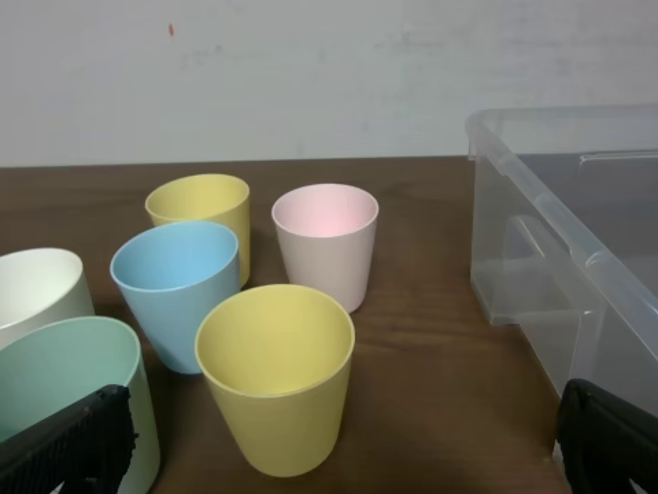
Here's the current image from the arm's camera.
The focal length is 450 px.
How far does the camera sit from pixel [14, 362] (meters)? 0.218 m.
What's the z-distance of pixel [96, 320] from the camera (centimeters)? Looks like 22.7 cm.
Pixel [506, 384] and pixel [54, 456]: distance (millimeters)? My estimate is 273 mm.
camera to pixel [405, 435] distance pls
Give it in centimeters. It's roughly 25.9 cm from the lens.
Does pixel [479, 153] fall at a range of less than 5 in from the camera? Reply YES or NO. NO
